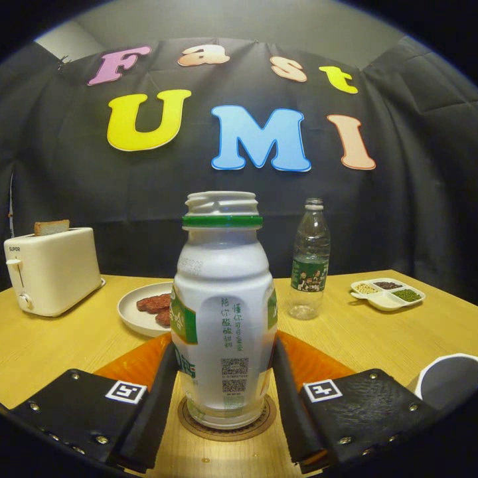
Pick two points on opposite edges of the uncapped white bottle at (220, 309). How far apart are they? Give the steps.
Real size: about 5.2 cm
Endpoints: (170, 308), (277, 312)
Size in the image = sqrt((277 - 170)^2 + (312 - 308)^2) = 107 px
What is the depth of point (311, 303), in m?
0.321
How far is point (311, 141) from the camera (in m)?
0.654
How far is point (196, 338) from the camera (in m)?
0.092
